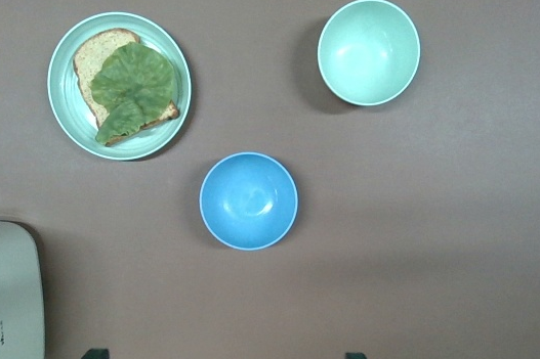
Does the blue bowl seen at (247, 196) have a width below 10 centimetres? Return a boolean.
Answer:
false
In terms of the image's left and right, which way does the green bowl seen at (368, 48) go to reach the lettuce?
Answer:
left
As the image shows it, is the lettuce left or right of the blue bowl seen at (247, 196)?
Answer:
left
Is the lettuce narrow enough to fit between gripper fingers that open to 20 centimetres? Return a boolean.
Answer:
true
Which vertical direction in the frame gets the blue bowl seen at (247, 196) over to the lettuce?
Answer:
up
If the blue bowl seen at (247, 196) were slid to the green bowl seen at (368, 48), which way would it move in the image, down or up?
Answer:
up
